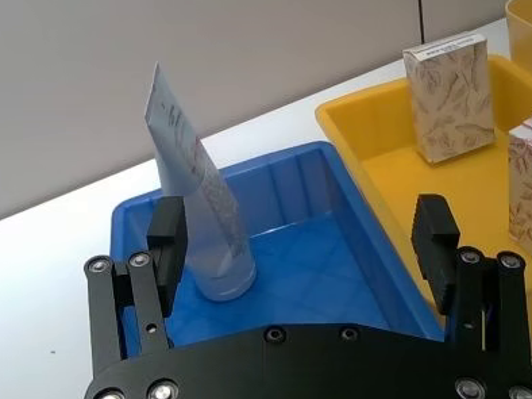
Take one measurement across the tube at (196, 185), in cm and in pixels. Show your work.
Actual span ≈ 15.3 cm
Edges: (157, 66), (233, 298)
Span in pixels = √((233 − 157)² + (298 − 66)²) = 244 px
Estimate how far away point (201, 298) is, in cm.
34.9
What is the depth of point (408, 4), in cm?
56.9
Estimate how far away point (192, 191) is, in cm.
28.8
